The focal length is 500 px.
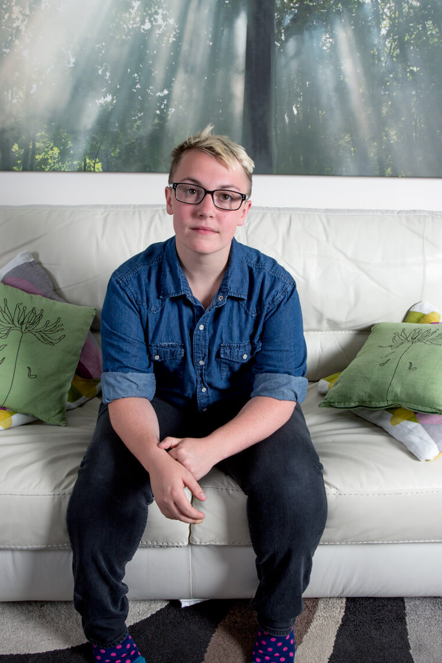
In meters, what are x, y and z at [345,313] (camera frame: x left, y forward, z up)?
(-0.40, 1.63, 0.06)

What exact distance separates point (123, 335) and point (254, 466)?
0.41 m

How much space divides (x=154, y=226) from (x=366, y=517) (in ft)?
3.45

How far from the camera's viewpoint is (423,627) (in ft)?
3.82

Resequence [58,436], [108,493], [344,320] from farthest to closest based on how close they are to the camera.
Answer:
[344,320] → [58,436] → [108,493]

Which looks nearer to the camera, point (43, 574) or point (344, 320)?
point (43, 574)

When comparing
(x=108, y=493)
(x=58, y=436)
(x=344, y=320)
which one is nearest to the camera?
(x=108, y=493)

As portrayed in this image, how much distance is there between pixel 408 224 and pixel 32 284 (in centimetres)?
121

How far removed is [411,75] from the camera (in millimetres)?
1833

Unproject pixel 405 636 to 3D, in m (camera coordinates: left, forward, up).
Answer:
(-0.42, 1.14, -0.69)

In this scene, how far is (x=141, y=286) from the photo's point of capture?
118 centimetres

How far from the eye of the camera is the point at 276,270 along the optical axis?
48.9 inches

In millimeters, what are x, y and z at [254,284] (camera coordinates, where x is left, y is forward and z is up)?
(-80, 1205, 114)

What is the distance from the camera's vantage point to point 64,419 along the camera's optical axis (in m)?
1.34

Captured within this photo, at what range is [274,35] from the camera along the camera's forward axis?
1800mm

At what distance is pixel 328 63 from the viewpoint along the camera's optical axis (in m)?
1.82

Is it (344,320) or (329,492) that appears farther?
(344,320)

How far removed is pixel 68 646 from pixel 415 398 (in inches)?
37.7

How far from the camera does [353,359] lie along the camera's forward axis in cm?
157

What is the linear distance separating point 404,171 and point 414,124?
0.17m

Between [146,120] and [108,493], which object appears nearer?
[108,493]

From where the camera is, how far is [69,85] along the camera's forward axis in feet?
5.93

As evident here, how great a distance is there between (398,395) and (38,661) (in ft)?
3.26
